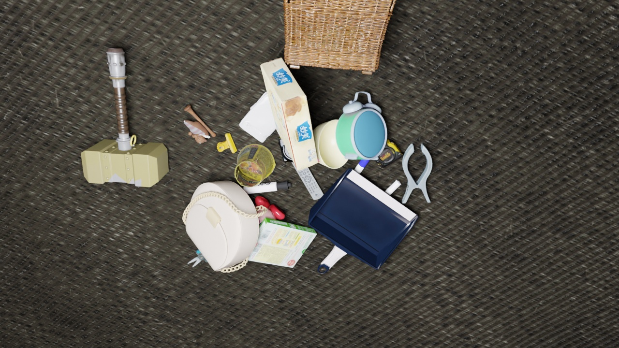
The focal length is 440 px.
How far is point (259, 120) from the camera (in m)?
1.091
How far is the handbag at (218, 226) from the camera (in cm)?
114.0
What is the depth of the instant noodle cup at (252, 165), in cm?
111.3
